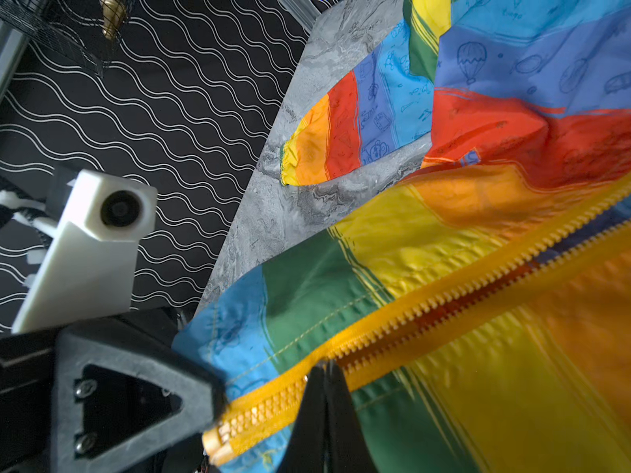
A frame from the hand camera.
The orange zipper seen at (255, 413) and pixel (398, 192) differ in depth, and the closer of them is the orange zipper seen at (255, 413).
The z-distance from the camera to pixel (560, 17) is 0.183 m.
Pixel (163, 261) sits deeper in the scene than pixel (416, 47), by 0.322 m.
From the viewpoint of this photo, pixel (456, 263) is 0.114 m away.
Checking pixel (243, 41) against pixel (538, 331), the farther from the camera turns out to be pixel (243, 41).
